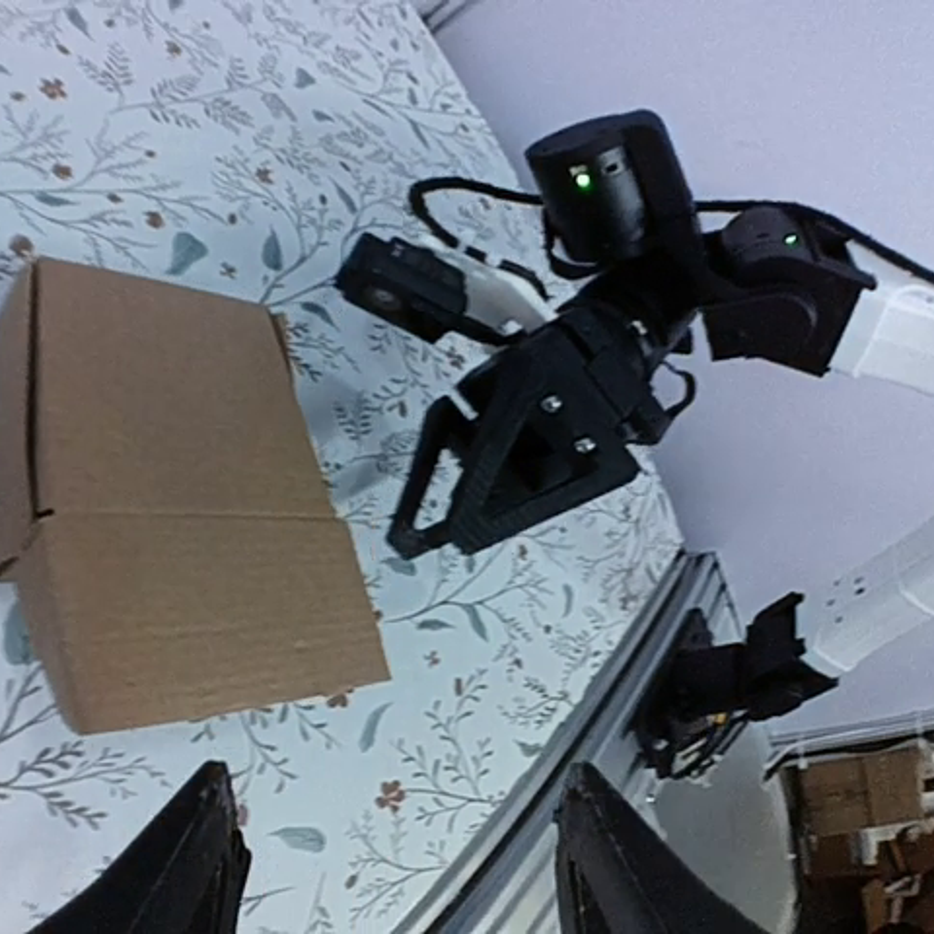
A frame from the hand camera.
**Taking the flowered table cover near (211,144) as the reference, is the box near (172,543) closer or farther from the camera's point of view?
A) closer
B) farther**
A)

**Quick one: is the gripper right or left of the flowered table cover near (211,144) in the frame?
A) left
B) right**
B)

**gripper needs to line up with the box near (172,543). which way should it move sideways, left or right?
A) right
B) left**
B)

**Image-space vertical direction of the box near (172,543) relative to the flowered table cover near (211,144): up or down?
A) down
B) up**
A)

